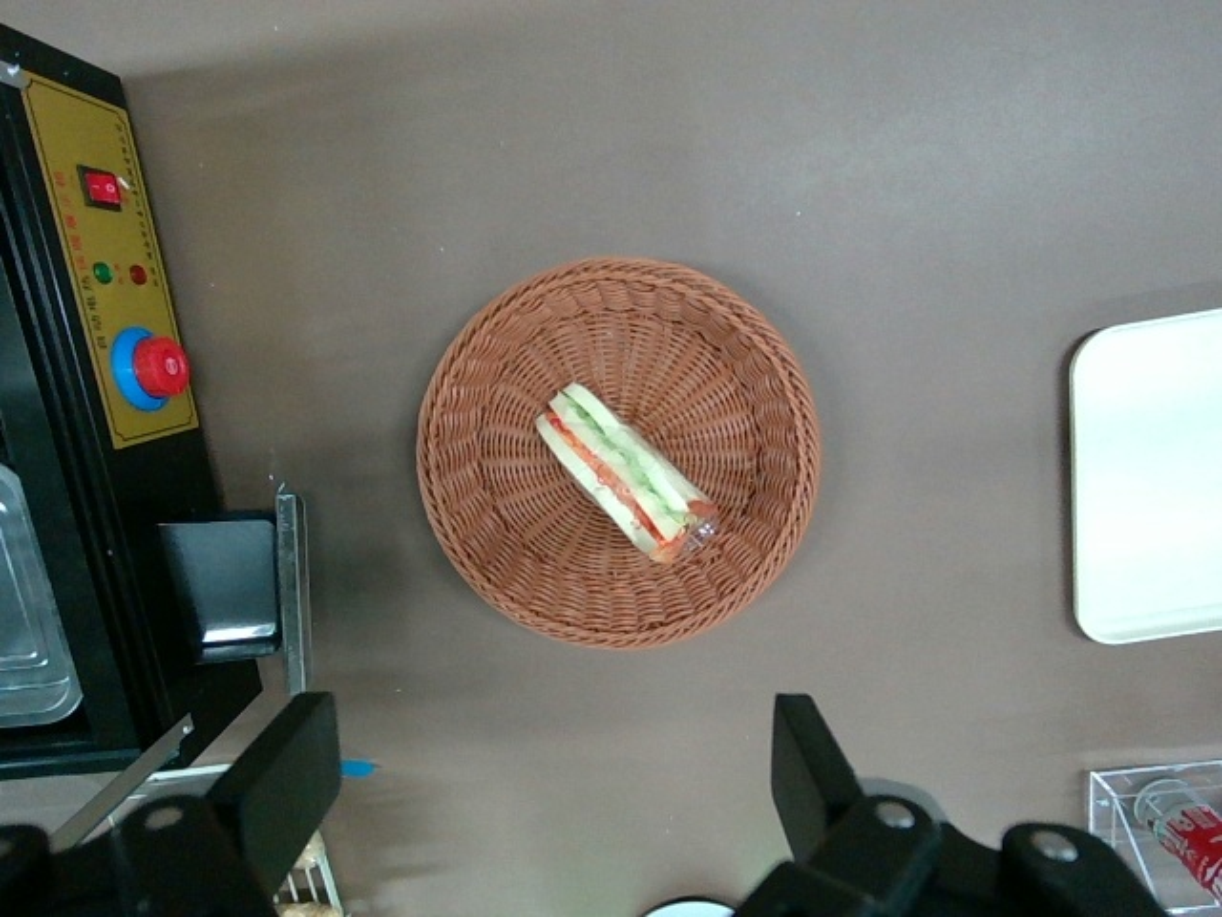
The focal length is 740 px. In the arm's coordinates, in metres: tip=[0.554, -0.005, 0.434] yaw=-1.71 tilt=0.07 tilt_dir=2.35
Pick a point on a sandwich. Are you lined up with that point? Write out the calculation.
Sandwich: pixel (625, 469)
Where the gripper would land: (617, 429)
Offset right in the picture ≈ 0.005 m
Offset up in the picture ≈ -0.023 m
Picture right, in the arm's axes = (cos(yaw), sin(yaw)) = (cos(-1.71), sin(-1.71)) = (-0.139, -0.990)
Picture up, in the arm's axes = (-sin(yaw), cos(yaw)) = (0.990, -0.139)
Move = offset right * picture right + offset up * picture up = 0.005 * (-0.139, -0.990) + (-0.023) * (0.990, -0.139) = (-0.023, -0.002) m
Goal = tip + move = (0.554, -0.005) + (-0.023, -0.002) = (0.531, -0.007) m
Distance to move = sqrt((-0.023)^2 + (-0.002)^2) = 0.023 m
Lined up (within 0.02 m)? 0.023 >= 0.02, so no
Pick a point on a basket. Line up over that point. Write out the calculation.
Basket: pixel (501, 383)
Where the gripper would land: (617, 429)
Offset right in the picture ≈ -0.091 m
Offset up in the picture ≈ 0.028 m
Picture right, in the arm's axes = (cos(yaw), sin(yaw)) = (cos(-1.71), sin(-1.71)) = (-0.139, -0.990)
Picture up, in the arm's axes = (-sin(yaw), cos(yaw)) = (0.990, -0.139)
Move = offset right * picture right + offset up * picture up = -0.091 * (-0.139, -0.990) + 0.028 * (0.990, -0.139) = (0.040, 0.086) m
Goal = tip + move = (0.554, -0.005) + (0.040, 0.086) = (0.594, 0.081) m
Distance to move = sqrt(0.040^2 + 0.086^2) = 0.095 m
Lined up already (within 0.02 m)? 0.095 >= 0.02, so no
